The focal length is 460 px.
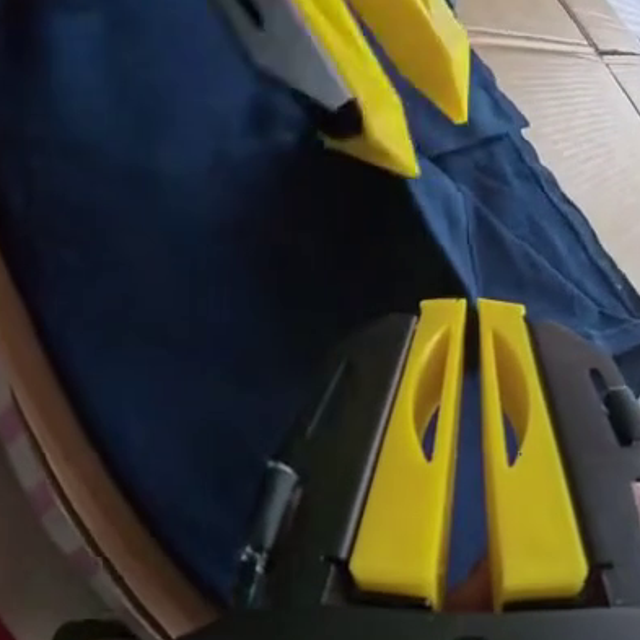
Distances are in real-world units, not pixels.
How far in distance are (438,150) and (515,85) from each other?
0.248 meters

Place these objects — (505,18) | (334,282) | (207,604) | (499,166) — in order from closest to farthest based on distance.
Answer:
(207,604)
(334,282)
(499,166)
(505,18)

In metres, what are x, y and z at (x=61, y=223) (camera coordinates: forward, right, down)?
(0.243, -0.149, -0.051)

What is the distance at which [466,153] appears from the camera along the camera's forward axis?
36.7 centimetres

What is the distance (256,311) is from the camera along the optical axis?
26.8 cm

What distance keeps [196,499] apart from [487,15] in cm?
65.8

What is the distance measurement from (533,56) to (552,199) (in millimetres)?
314

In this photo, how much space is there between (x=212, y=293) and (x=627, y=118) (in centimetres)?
77.5

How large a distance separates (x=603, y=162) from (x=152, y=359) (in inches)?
23.93

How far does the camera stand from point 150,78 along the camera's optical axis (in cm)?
28.3

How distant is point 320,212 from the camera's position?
29.9 centimetres

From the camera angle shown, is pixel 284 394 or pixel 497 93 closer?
pixel 284 394

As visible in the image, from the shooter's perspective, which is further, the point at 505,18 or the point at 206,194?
the point at 505,18

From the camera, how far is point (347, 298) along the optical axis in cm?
28.8

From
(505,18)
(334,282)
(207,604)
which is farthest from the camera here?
(505,18)

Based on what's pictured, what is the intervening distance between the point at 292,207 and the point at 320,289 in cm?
5.6

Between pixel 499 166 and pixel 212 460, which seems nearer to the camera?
pixel 212 460

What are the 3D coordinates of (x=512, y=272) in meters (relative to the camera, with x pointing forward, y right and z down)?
(0.333, 0.148, -0.037)

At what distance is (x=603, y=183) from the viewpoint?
0.511 m

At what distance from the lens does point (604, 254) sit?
1.320 ft

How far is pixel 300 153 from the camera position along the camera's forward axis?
306mm

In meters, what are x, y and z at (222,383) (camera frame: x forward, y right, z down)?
(0.250, -0.053, 0.034)

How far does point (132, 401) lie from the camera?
23.3 cm
